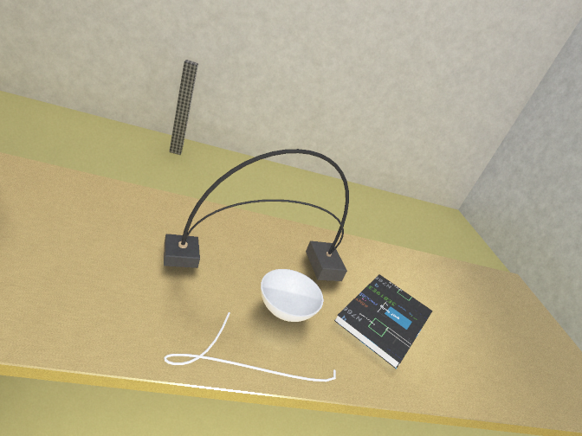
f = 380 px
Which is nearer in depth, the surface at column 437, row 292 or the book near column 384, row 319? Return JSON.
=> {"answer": "book near column 384, row 319"}
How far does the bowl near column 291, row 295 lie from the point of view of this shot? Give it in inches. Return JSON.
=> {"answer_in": 34.0}
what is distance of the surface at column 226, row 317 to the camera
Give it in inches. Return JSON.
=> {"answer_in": 29.9}
